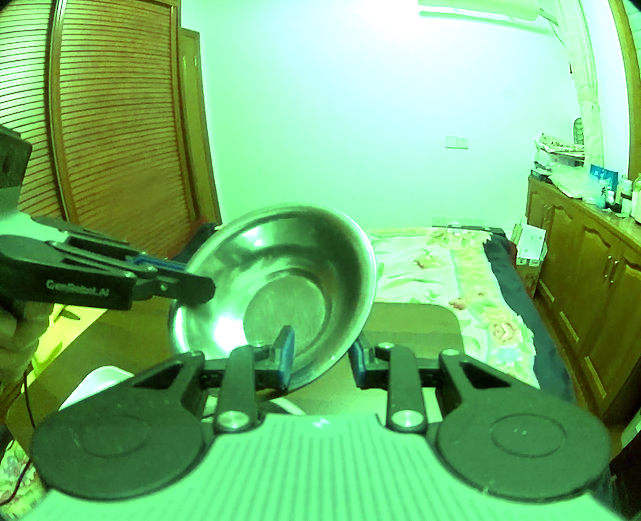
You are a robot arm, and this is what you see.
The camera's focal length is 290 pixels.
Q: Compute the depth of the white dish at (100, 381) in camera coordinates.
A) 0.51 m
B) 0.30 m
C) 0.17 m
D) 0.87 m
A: B
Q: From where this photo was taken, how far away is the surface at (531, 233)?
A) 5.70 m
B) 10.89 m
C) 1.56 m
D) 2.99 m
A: C
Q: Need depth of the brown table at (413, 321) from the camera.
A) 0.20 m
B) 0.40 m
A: B
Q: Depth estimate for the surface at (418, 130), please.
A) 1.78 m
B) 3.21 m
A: A
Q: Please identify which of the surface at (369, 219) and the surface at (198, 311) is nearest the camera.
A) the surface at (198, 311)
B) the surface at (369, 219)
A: A
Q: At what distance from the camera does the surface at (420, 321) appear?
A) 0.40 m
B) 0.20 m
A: A
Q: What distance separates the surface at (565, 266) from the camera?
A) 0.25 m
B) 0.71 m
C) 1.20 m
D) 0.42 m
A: C
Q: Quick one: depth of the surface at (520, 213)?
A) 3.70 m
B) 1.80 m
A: B
